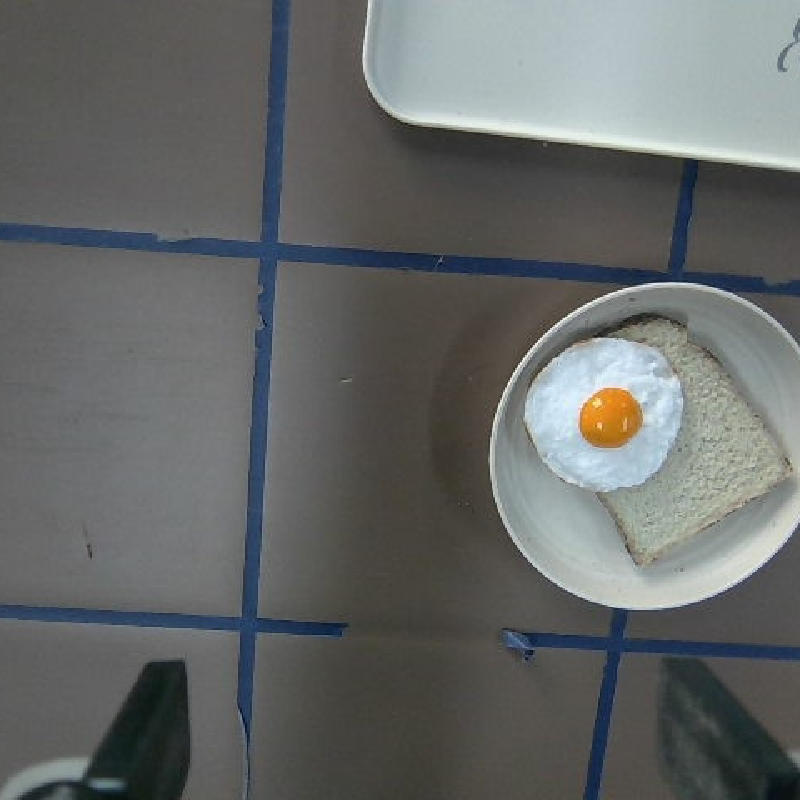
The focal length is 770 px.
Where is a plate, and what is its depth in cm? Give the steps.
Position in the image: (557, 520)
Opposite edges: (536, 567), (779, 325)
Size in pixels = sqrt((779 - 536)^2 + (567 - 325)^2) = 343 px
Actual size ≈ 19.8 cm
Depth = focal length * actual size / size in pixels = 770 * 19.8 / 343 = 44.4 cm
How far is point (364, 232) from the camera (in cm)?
45.3
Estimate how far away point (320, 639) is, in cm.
50.6
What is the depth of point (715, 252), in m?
0.458
